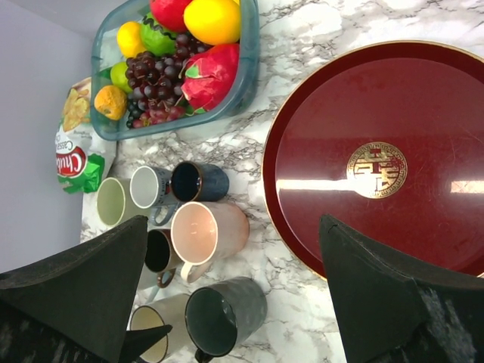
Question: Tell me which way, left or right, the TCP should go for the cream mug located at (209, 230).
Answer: left

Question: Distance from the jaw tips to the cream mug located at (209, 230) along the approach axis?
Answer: 6.6 inches

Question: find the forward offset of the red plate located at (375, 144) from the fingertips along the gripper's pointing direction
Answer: 7.6 inches

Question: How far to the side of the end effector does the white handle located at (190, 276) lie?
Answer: left 2.8 inches

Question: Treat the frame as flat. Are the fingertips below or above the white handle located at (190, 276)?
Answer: above

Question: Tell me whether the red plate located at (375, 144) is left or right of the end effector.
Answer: right

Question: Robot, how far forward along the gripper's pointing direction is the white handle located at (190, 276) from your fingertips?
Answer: 3.8 inches

